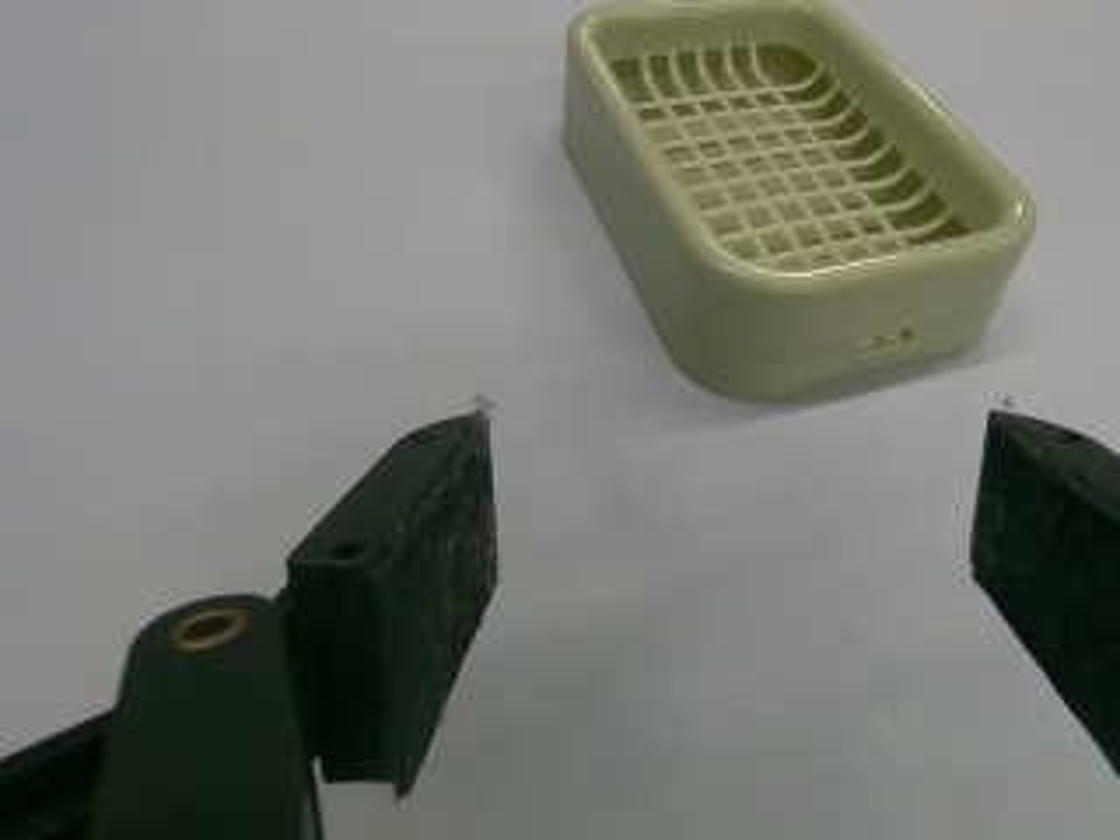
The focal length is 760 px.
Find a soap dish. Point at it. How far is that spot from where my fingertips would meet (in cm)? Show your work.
Where the fingertips would meet: pixel (723, 470), depth ≈ 11.4 cm
Soap dish: pixel (792, 183), depth ≈ 19.9 cm
Ahead = object depth − fingertip depth = 19.9 − 11.4 = 8.5 cm
Right of the fingertips ≈ 2.6 cm
Down from the fingertips ≈ -7.0 cm
Distance = √(ahead² + right² + down²) = √(8.5² + 2.6² + (-7.0)²) = 11.3 cm
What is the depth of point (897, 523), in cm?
15.5
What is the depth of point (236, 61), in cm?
23.7
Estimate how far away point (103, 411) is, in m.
0.154
